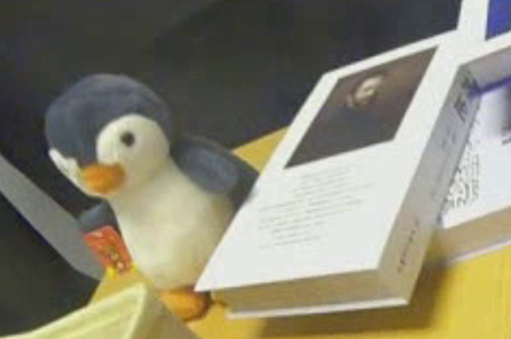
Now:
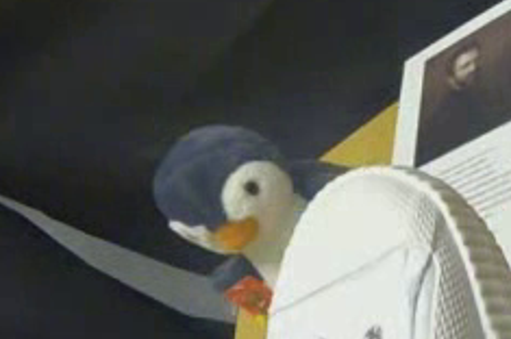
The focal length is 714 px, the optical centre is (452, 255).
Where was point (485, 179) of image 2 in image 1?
[334, 190]
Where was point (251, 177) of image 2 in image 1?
[130, 128]
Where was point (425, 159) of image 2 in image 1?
[295, 162]
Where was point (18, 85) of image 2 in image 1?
out of view
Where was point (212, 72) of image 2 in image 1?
[161, 43]
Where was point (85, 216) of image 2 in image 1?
out of view
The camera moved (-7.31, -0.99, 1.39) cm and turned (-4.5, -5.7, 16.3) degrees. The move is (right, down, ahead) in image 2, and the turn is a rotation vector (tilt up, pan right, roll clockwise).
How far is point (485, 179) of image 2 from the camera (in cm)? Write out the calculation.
Match in image 1: (334, 190)
Lens distortion: too large to triangulate
Estimated depth ≈ 46.6 cm
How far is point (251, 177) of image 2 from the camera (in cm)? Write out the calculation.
Match in image 1: (130, 128)
Lens distortion: too large to triangulate
Estimated depth ≈ 48.6 cm
